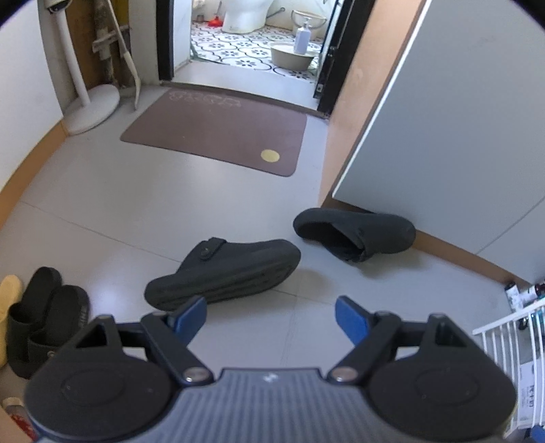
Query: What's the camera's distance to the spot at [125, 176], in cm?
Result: 58.7 centimetres
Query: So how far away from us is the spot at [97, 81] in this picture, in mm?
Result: 703 millimetres
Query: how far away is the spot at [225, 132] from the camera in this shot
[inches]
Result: 28.7 inches
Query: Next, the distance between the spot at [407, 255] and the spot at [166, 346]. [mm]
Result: 674 millimetres
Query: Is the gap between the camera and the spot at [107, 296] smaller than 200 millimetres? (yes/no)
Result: no
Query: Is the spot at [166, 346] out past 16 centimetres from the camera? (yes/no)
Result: no
